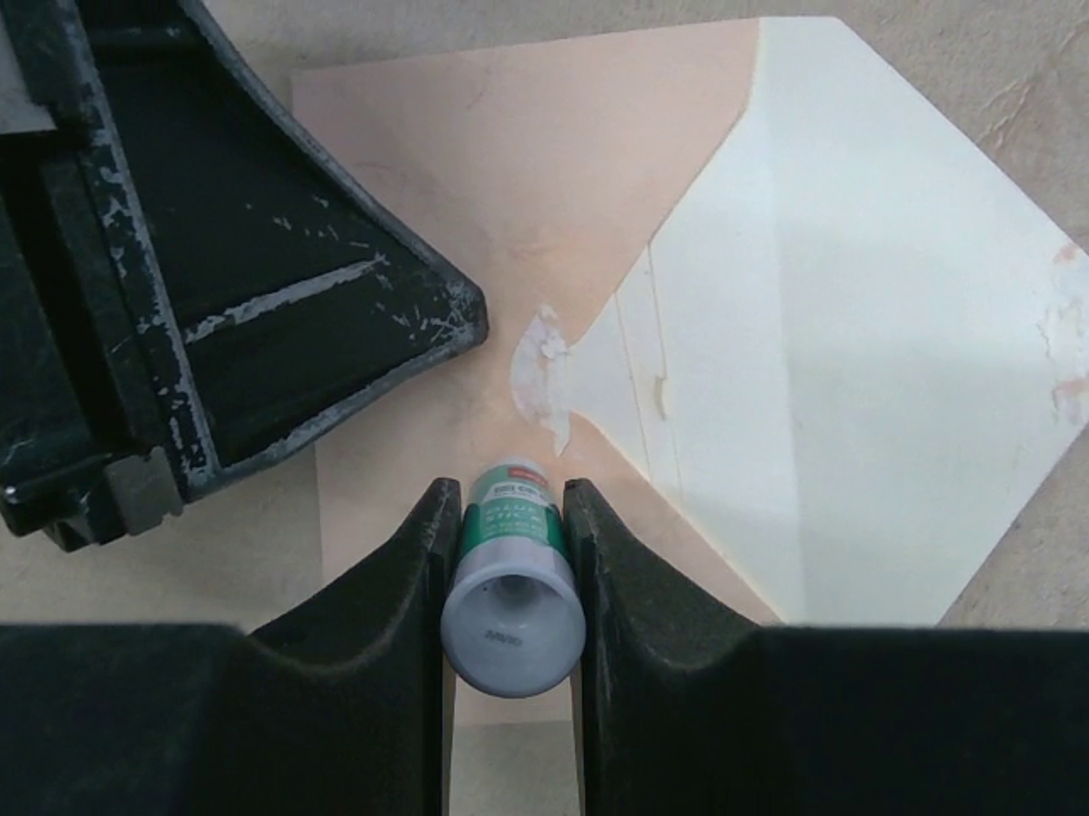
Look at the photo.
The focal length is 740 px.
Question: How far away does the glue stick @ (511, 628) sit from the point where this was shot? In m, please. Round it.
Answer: 0.11 metres.

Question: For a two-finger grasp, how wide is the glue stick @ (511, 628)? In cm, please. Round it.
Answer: 2 centimetres.

